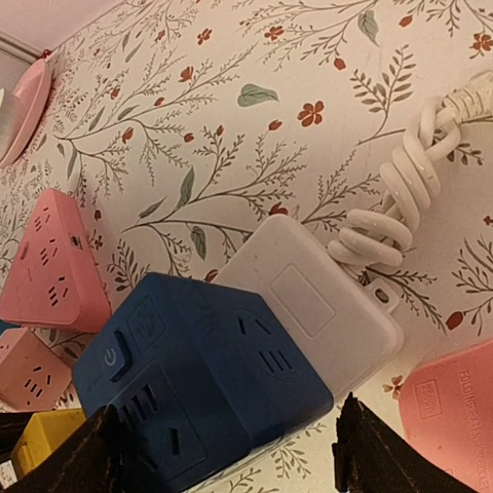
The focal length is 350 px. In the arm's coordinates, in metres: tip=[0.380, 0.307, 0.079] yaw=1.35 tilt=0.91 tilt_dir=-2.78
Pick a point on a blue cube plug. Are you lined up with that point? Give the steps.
Blue cube plug: at (198, 367)
Going straight down, the gripper lands at: (231, 423)
Error right in the image ≈ 0.003 m
Error up in the image ≈ 0.018 m
Image right, in the arm's axes = (cos(yaw), sin(yaw)) = (cos(1.35), sin(1.35)) = (0.219, 0.976)
Image up, in the arm's axes = (-sin(yaw), cos(yaw)) = (-0.976, 0.219)
Move = error right * image right + error up * image up = 0.003 * (0.219, 0.976) + 0.018 * (-0.976, 0.219) = (-0.017, 0.007) m
Goal = tip + move = (0.380, 0.307) + (-0.017, 0.007) = (0.363, 0.314) m
Length of the move = sqrt((-0.017)^2 + 0.007^2) = 0.018 m
Lined up (within 0.02 m)? 0.018 < 0.02, so yes
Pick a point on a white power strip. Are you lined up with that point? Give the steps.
White power strip: at (340, 328)
Going straight down, the gripper lands at: (231, 423)
Error right in the image ≈ 0.027 m
Error up in the image ≈ 0.027 m
Image right, in the arm's axes = (cos(yaw), sin(yaw)) = (cos(1.35), sin(1.35)) = (0.219, 0.976)
Image up, in the arm's axes = (-sin(yaw), cos(yaw)) = (-0.976, 0.219)
Move = error right * image right + error up * image up = 0.027 * (0.219, 0.976) + 0.027 * (-0.976, 0.219) = (-0.020, 0.032) m
Goal = tip + move = (0.380, 0.307) + (-0.020, 0.032) = (0.360, 0.339) m
Length of the move = sqrt((-0.020)^2 + 0.032^2) = 0.038 m
Lined up (within 0.02 m)? 0.038 >= 0.02, so no
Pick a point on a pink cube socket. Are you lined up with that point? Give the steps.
Pink cube socket: at (21, 372)
Going straight down, the gripper lands at: (231, 423)
Error right in the image ≈ -0.212 m
Error up in the image ≈ -0.005 m, ignoring height (the point only appears above the landing spot because of the viewpoint)
Image right, in the arm's axes = (cos(yaw), sin(yaw)) = (cos(1.35), sin(1.35)) = (0.219, 0.976)
Image up, in the arm's axes = (-sin(yaw), cos(yaw)) = (-0.976, 0.219)
Move = error right * image right + error up * image up = -0.212 * (0.219, 0.976) + (-0.005) * (-0.976, 0.219) = (-0.042, -0.208) m
Goal = tip + move = (0.380, 0.307) + (-0.042, -0.208) = (0.338, 0.099) m
Length of the move = sqrt((-0.042)^2 + (-0.208)^2) = 0.212 m
Lined up (within 0.02 m)? 0.212 >= 0.02, so no
